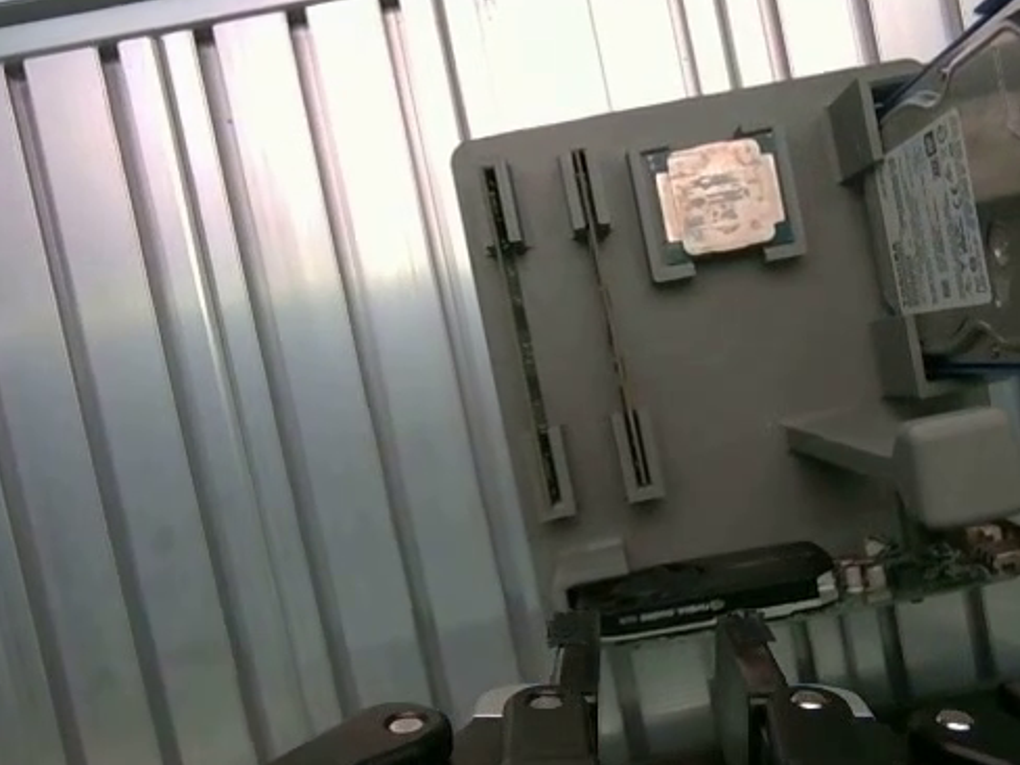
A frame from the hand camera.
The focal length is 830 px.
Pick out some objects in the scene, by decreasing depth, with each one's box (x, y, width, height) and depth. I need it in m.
- gray plastic tray: [454, 65, 459, 524]; 0.347 m
- computer processor chip: [656, 138, 130, 119]; 0.334 m

